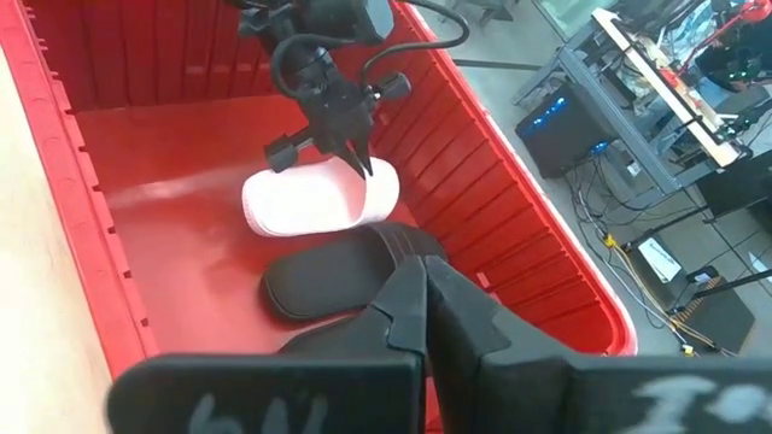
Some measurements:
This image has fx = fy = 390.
Q1. Estimate the real-world distance between the black slide located at 322,282 and the pale pink slide located at 311,199.
A1. Straight line: 4.0 inches.

Q2. Width across the pale pink slide located at 311,199, please.
A2. Somewhere near 3.4 inches.

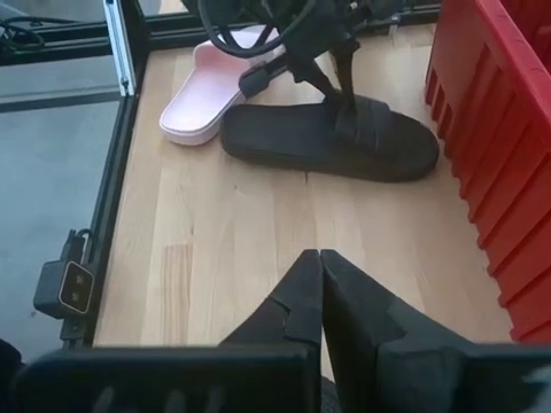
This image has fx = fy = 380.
Q3. Estimate the real-world distance between the black slide located at 372,145 and the bin located at 542,76.
A3. Straight line: 7.5 inches.

Q4. Width across the black slide located at 372,145, please.
A4. Somewhere near 2.9 inches.

